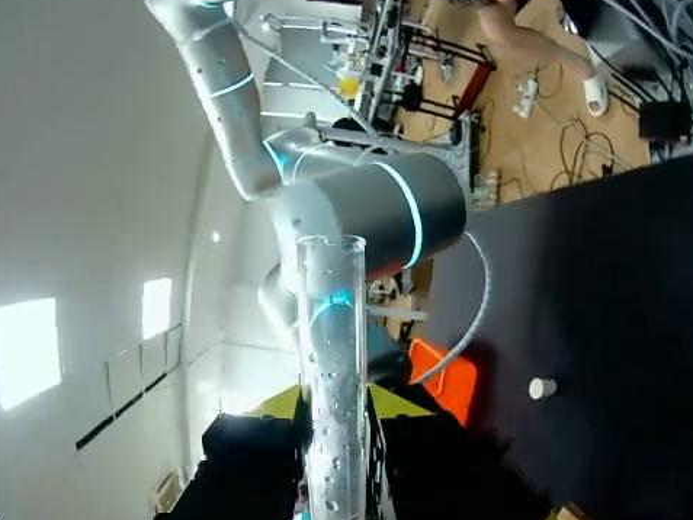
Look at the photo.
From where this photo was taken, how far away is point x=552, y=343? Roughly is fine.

0.28 meters

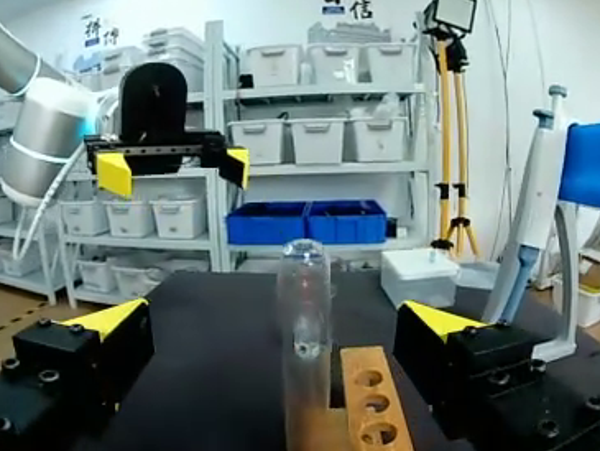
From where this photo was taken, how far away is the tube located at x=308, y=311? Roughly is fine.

0.12 meters

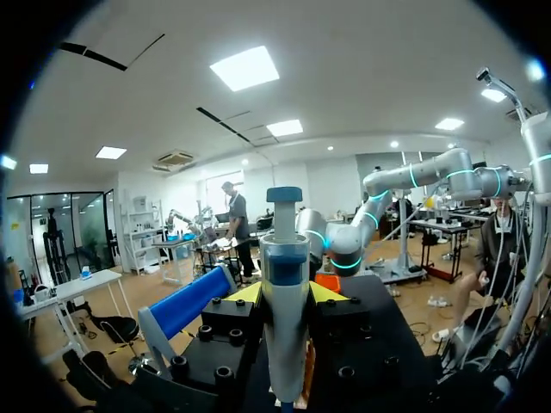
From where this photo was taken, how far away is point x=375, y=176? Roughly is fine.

0.70 meters

